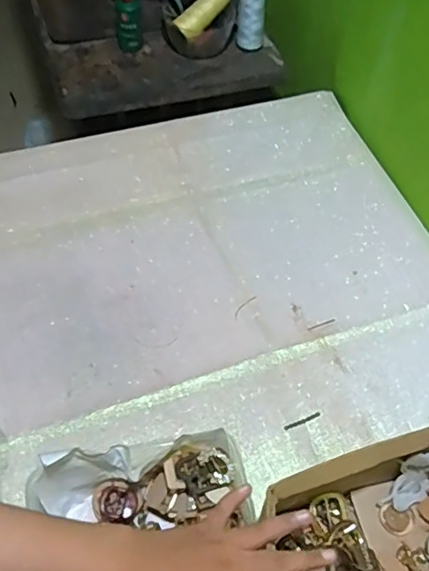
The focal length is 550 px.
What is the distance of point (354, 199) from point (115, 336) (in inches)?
15.01

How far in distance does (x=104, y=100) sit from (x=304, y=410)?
0.597m

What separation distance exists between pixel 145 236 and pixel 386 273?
0.318 m

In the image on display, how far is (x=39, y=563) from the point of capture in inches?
13.71

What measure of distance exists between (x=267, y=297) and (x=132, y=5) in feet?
1.750

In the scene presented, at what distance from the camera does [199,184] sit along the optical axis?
2.608 feet

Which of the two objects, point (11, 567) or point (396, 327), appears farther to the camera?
point (396, 327)

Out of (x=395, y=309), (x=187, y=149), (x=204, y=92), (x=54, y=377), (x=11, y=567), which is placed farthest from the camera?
(x=204, y=92)

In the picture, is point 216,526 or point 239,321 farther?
point 239,321

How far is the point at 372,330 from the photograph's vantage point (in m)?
0.658

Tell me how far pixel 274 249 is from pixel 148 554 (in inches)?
17.30

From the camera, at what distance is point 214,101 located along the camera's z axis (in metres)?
0.945

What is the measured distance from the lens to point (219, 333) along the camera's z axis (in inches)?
25.69

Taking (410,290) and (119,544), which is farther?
(410,290)

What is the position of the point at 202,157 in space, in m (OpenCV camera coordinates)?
(-0.017, -0.184, 0.820)

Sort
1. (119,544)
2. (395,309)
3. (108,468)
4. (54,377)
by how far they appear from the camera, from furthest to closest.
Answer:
(395,309)
(54,377)
(108,468)
(119,544)

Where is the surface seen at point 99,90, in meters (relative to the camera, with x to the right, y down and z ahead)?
(-0.184, -0.310, 0.918)

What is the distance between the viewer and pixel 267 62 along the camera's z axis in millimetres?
963

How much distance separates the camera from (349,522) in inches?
19.80

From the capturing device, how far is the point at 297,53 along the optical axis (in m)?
0.944

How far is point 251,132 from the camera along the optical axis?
84.9 centimetres

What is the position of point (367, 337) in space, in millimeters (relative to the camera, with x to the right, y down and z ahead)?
(182, 62, 651)

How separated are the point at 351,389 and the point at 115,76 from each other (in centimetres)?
65.3
